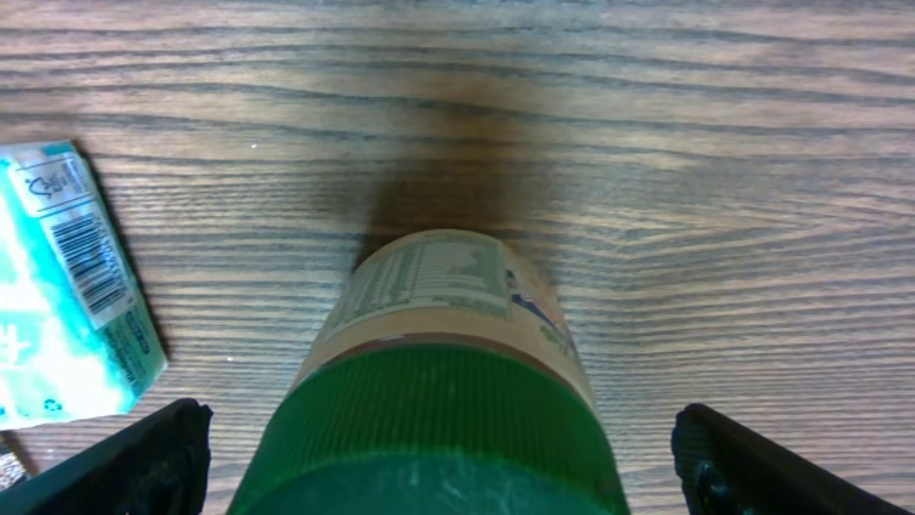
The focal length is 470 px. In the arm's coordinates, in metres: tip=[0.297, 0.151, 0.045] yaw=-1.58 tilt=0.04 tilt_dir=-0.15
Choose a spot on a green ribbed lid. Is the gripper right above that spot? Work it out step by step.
Green ribbed lid: at (431, 428)
Going straight down, the gripper lands at: (453, 304)
Offset right in the image ≈ -0.003 m
Offset up in the image ≈ 0.025 m (measured parallel to the ground, though from here the point appears below the landing spot)
Image right, in the arm's axes = (cos(yaw), sin(yaw)) = (cos(-1.58), sin(-1.58)) = (-0.009, -1.000)
Image up, in the arm's axes = (-sin(yaw), cos(yaw)) = (1.000, -0.009)
Move = offset right × image right + offset up × image up = -0.003 × (-0.009, -1.000) + 0.025 × (1.000, -0.009) = (0.025, 0.003) m
Goal = tip + move = (0.297, 0.151) + (0.025, 0.003) = (0.322, 0.154) m
Distance to move = √(0.025² + 0.003²) = 0.025 m
Lined up (within 0.02 m)? 0.025 ≥ 0.02, so no
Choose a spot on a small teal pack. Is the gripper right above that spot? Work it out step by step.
Small teal pack: at (80, 349)
Going straight down, the gripper lands at: (453, 304)
Offset right in the image ≈ -0.100 m
Offset up in the image ≈ -0.002 m
Image right, in the arm's axes = (cos(yaw), sin(yaw)) = (cos(-1.58), sin(-1.58)) = (-0.009, -1.000)
Image up, in the arm's axes = (-sin(yaw), cos(yaw)) = (1.000, -0.009)
Move = offset right × image right + offset up × image up = -0.100 × (-0.009, -1.000) + (-0.002) × (1.000, -0.009) = (-0.001, 0.100) m
Goal = tip + move = (0.297, 0.151) + (-0.001, 0.100) = (0.296, 0.251) m
Distance to move = √((-0.001)² + 0.100²) = 0.100 m
Lined up (within 0.02 m)? 0.100 ≥ 0.02, so no
